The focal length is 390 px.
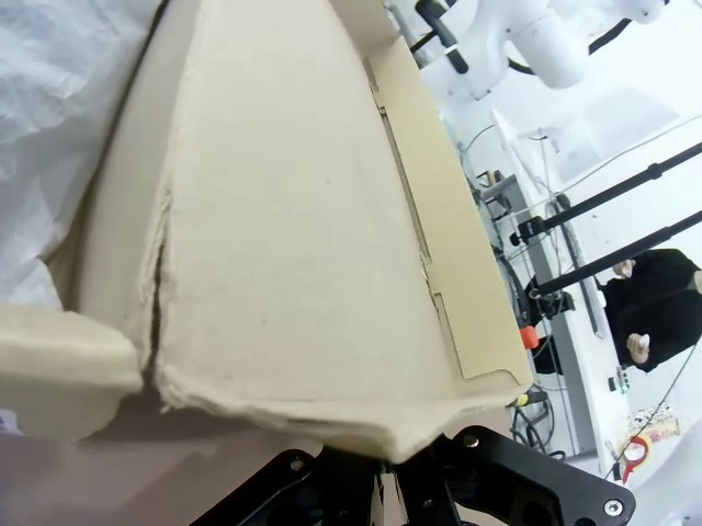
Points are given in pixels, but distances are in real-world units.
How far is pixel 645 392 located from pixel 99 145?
2676 millimetres

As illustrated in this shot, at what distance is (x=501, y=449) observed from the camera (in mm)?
92

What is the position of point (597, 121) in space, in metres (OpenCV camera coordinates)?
(0.692, -0.473, 0.940)

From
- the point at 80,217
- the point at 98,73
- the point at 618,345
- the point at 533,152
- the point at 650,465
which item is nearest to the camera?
the point at 98,73

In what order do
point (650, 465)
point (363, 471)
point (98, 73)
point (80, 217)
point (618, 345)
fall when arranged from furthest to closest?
point (618, 345) → point (650, 465) → point (80, 217) → point (98, 73) → point (363, 471)

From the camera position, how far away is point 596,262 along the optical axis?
645mm

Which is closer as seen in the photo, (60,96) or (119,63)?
(60,96)

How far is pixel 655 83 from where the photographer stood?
1.724 metres

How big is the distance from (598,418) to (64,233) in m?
0.970

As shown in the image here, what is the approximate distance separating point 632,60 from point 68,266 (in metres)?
2.891

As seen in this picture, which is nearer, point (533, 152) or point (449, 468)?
point (449, 468)

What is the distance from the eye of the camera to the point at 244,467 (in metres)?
0.164

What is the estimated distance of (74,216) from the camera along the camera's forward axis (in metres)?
0.133

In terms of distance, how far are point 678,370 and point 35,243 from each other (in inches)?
106.72

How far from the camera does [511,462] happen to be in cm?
8.6

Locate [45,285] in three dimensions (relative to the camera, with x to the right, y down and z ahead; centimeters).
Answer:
(-9.7, 0.0, 9.5)

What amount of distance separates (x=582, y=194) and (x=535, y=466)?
2.213m

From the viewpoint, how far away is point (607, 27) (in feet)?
1.898

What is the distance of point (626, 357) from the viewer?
1.428m

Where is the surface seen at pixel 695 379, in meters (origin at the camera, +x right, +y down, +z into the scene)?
(2.046, 0.581, 1.729)

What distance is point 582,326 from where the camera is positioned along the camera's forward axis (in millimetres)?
908

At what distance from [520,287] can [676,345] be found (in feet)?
3.495

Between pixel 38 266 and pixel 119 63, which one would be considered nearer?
pixel 38 266
